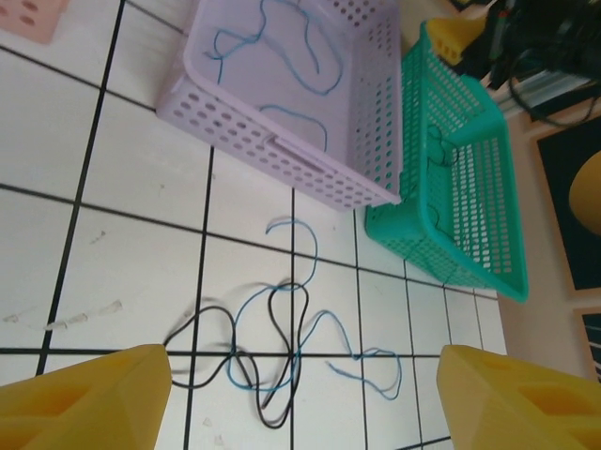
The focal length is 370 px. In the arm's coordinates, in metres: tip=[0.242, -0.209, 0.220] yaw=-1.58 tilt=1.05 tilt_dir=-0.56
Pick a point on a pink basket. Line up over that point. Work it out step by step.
Pink basket: at (32, 19)
Where the gripper would land: (82, 366)
Offset right in the image ≈ -0.081 m
Offset up in the image ≈ 0.219 m
Image right, in the arm's axes = (cos(yaw), sin(yaw)) = (cos(-1.58), sin(-1.58)) = (-0.009, -1.000)
Image up, in the arm's axes = (-sin(yaw), cos(yaw)) = (1.000, -0.009)
Move = offset right × image right + offset up × image up = -0.081 × (-0.009, -1.000) + 0.219 × (1.000, -0.009) = (0.220, 0.079) m
Target = tip + move = (0.242, -0.209) + (0.220, 0.079) = (0.462, -0.130) m
Length of the move = √(0.220² + 0.079²) = 0.234 m
Lined up already (within 0.02 m)? 0.234 ≥ 0.02, so no
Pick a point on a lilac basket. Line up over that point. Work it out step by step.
Lilac basket: at (332, 144)
Where the gripper would land: (82, 366)
Offset right in the image ≈ 0.232 m
Offset up in the image ≈ 0.267 m
Image right, in the arm's axes = (cos(yaw), sin(yaw)) = (cos(-1.58), sin(-1.58)) = (-0.009, -1.000)
Image up, in the arm's axes = (-sin(yaw), cos(yaw)) = (1.000, -0.009)
Move = offset right × image right + offset up × image up = 0.232 × (-0.009, -1.000) + 0.267 × (1.000, -0.009) = (0.265, -0.234) m
Target = tip + move = (0.242, -0.209) + (0.265, -0.234) = (0.507, -0.443) m
Length of the move = √(0.265² + (-0.234)²) = 0.354 m
Lined up already (within 0.02 m)? 0.354 ≥ 0.02, so no
